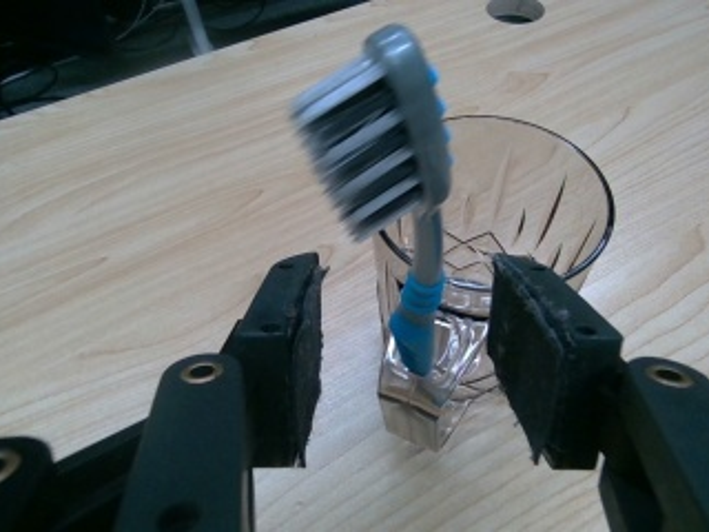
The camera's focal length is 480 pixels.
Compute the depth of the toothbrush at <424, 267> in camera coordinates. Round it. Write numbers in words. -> ten centimetres
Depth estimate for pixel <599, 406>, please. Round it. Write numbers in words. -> seven centimetres
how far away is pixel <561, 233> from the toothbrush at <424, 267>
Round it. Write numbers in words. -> ten centimetres
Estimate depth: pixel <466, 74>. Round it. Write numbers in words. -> thirty-six centimetres
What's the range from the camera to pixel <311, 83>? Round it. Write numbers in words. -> thirty-seven centimetres
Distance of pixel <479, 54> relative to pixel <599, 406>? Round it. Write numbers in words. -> thirty-six centimetres
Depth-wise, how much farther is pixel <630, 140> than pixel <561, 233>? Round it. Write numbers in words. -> thirteen centimetres
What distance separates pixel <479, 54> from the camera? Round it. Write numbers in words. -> thirty-eight centimetres
